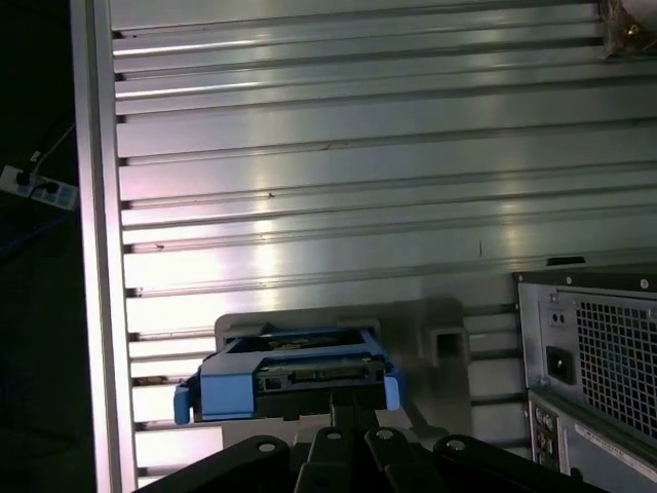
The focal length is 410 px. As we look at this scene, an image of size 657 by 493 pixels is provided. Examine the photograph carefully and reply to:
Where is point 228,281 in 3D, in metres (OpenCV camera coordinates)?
(-0.088, 0.028, 0.366)

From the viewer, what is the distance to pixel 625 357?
24.9 centimetres

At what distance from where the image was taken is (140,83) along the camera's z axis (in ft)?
1.227

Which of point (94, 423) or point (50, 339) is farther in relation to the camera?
point (50, 339)

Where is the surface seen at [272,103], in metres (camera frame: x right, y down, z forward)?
(-0.049, -0.136, 0.373)

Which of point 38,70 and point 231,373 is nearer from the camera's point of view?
point 231,373

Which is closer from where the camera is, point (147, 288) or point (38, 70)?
point (147, 288)

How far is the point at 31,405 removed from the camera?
1.157 m

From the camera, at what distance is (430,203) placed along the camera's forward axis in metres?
0.369

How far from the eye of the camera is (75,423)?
3.803 ft

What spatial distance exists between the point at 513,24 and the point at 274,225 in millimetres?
290

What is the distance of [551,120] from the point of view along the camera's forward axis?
37.1 centimetres

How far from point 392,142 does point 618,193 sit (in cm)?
21.2

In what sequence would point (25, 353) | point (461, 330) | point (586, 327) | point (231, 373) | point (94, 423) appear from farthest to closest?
point (25, 353) → point (94, 423) → point (461, 330) → point (586, 327) → point (231, 373)

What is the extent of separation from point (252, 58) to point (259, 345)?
260 millimetres

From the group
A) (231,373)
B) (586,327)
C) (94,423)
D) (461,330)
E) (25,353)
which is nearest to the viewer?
(231,373)

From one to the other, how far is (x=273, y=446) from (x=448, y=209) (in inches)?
11.87

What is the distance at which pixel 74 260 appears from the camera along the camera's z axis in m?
1.166

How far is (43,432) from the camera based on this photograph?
3.796ft

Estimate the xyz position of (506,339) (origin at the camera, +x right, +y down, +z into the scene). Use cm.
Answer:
(16.1, 7.9, 36.3)

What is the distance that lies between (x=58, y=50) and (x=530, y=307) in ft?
4.734

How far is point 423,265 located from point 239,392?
0.710 ft

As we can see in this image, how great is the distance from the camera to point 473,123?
37.1 cm
